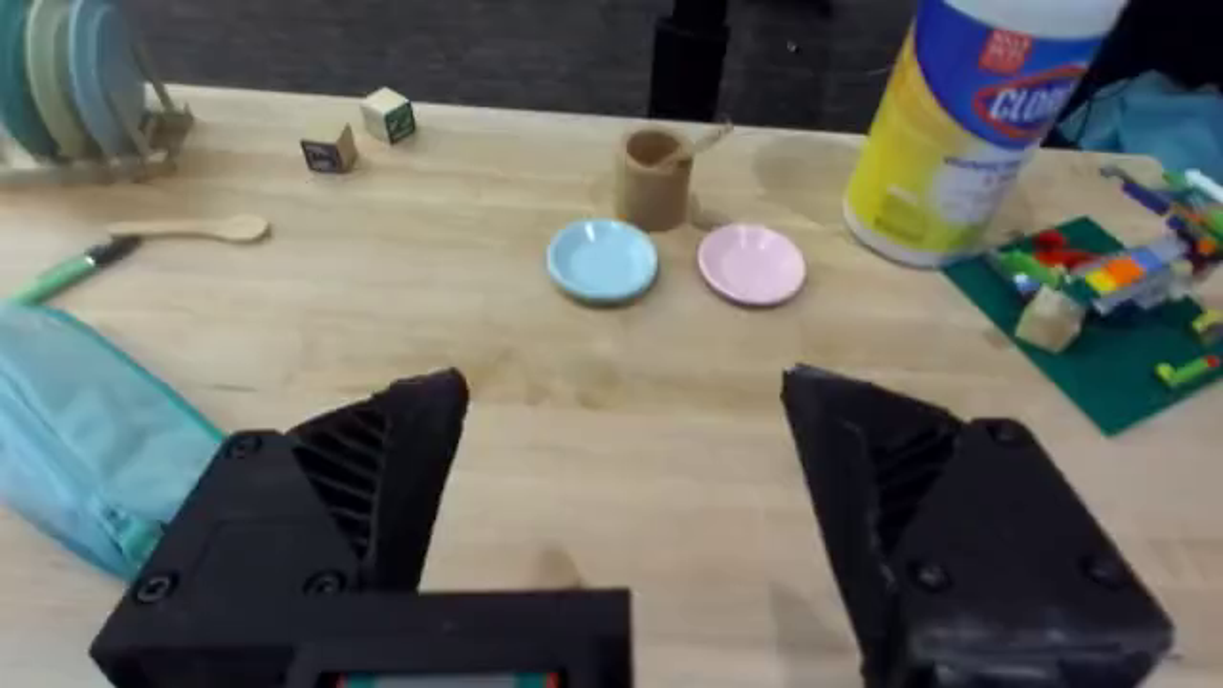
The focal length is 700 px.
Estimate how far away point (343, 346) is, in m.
0.458
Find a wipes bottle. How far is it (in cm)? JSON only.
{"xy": [965, 125], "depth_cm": 43.9}
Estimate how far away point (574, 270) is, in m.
0.500
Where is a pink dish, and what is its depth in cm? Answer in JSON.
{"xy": [751, 266], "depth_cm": 51.7}
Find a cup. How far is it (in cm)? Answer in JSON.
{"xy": [652, 176], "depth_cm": 50.2}
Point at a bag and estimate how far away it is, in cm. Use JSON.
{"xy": [79, 440], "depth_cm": 31.8}
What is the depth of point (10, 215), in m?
0.513
